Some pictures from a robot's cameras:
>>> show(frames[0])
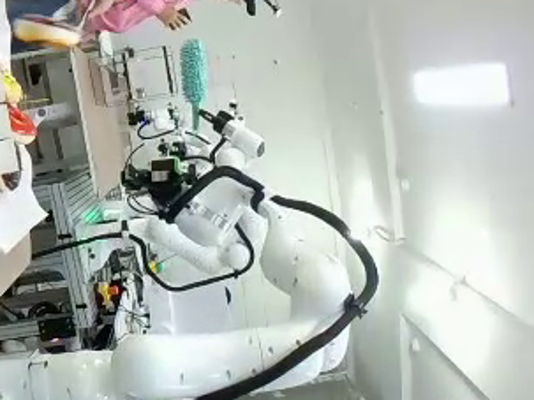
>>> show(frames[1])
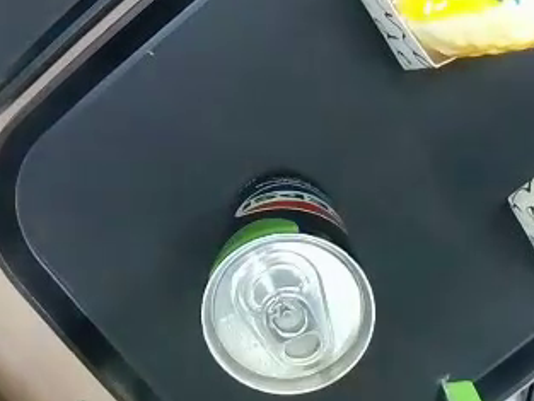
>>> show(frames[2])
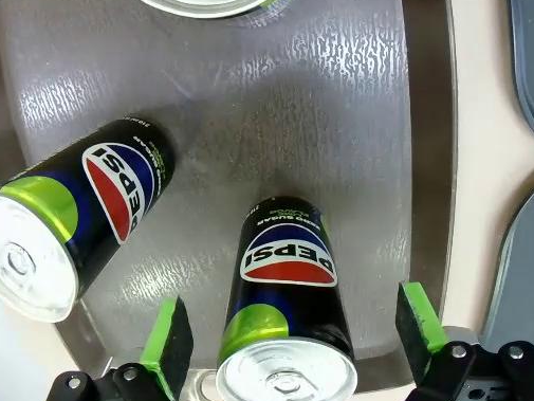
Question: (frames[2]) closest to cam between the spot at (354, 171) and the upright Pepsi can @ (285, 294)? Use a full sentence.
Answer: Measured from the camera, the closer of the spot at (354, 171) and the upright Pepsi can @ (285, 294) is the upright Pepsi can @ (285, 294).

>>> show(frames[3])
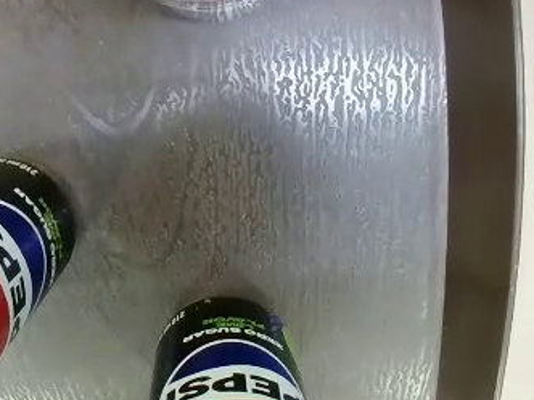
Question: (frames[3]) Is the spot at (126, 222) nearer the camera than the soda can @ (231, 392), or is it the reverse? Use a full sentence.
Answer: Of the spot at (126, 222) and the soda can @ (231, 392), nearest the camera position is the soda can @ (231, 392).

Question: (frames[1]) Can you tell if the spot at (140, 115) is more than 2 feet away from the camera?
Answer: No.

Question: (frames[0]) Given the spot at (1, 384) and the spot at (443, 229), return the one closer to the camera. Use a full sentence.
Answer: Checking the spot at (1, 384) against the spot at (443, 229), the one with less depth is the spot at (1, 384).

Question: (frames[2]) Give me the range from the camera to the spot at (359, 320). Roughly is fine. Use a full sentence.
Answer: The spot at (359, 320) lies at roughly 1 foot from the camera.

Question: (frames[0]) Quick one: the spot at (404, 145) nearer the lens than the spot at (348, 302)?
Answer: No.

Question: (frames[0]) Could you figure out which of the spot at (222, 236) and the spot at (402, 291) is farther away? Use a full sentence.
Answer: Of the spot at (222, 236) and the spot at (402, 291), the camera is farther from the spot at (402, 291).

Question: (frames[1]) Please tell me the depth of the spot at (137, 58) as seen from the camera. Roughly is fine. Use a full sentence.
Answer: Along the camera's viewing axis, the spot at (137, 58) is 1 foot out.

